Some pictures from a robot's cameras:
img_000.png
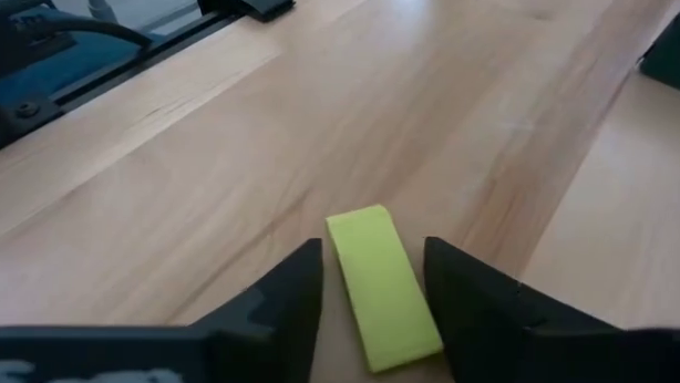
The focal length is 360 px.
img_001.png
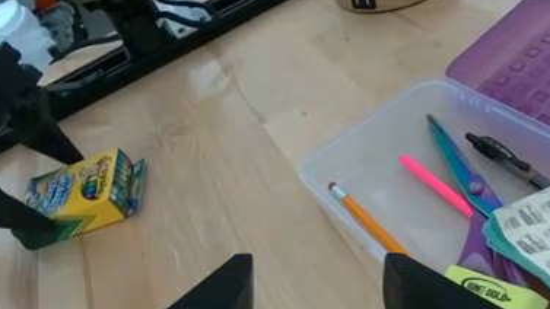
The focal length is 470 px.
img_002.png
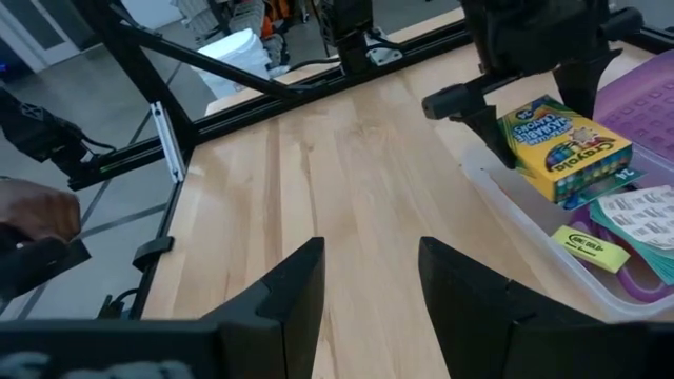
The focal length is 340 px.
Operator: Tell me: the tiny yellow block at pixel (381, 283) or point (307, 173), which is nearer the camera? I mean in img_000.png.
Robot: The tiny yellow block at pixel (381, 283).
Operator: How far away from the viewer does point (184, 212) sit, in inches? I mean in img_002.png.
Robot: Approx. 20.7 inches.
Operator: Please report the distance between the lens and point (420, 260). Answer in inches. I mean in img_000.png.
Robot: Approx. 3.9 inches.
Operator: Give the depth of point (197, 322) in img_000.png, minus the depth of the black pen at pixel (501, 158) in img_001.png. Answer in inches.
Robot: -9.9 inches.
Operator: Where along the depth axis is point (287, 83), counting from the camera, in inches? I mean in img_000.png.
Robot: Approx. 5.5 inches.
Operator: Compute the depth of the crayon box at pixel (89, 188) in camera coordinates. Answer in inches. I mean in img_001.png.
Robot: Approx. 16.1 inches.
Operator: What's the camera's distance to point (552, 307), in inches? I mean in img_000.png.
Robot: Approx. 2.5 inches.
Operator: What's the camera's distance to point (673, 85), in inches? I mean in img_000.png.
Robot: Approx. 5.5 inches.
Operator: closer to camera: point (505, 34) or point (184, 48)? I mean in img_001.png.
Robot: Point (505, 34).
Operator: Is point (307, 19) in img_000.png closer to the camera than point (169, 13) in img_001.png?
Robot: Yes.
